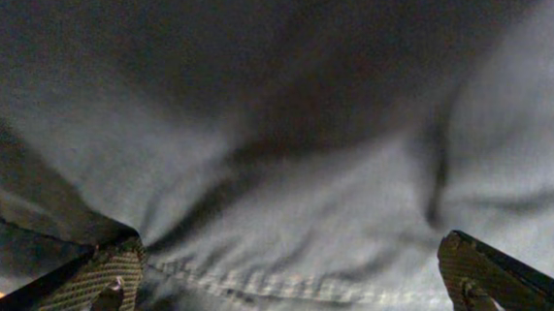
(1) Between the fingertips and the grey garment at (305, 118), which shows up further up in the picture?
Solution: the grey garment at (305, 118)
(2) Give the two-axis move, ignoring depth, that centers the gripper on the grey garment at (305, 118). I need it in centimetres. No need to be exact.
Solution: 0 cm right, then 4 cm up
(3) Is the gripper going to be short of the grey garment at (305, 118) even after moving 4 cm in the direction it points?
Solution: nope
